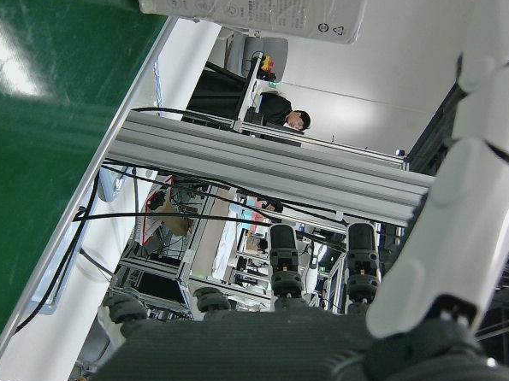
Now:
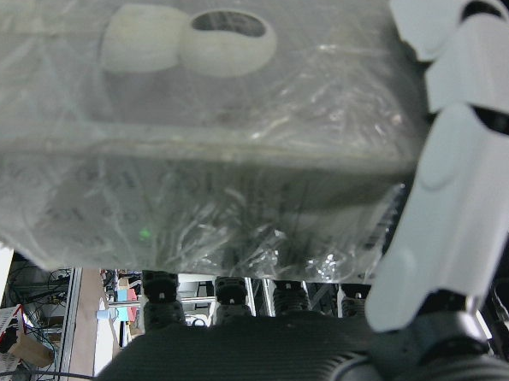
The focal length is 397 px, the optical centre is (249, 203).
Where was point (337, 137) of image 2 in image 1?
out of view
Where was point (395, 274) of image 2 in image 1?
moved
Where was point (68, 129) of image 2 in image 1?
out of view
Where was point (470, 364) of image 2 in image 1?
on the gripper
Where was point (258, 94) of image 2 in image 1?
out of view
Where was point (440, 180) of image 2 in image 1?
moved
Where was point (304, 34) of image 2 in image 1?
out of view
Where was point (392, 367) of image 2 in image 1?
on the gripper
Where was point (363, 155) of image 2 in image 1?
out of view
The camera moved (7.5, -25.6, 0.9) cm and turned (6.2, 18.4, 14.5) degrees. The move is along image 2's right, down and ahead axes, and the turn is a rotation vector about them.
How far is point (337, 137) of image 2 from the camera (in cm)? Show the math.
Same point in image 1: out of view, so can't triangulate
Estimated depth ≈ 10.4 cm
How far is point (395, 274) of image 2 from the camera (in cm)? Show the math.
Same point in image 1: it moved, so can't triangulate
Estimated depth ≈ 8.6 cm
